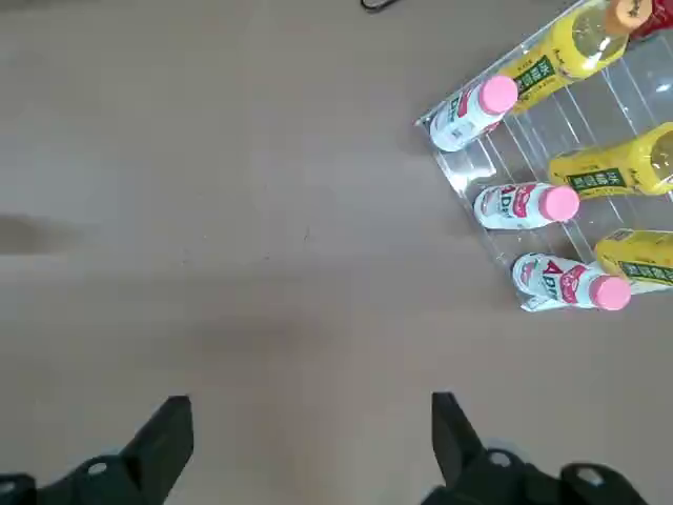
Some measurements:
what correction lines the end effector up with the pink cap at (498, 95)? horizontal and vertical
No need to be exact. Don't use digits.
One hundred eighty-four millimetres to the right, then one hundred ninety-four millimetres up.
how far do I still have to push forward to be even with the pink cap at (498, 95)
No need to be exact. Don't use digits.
Three hundred fourteen millimetres.
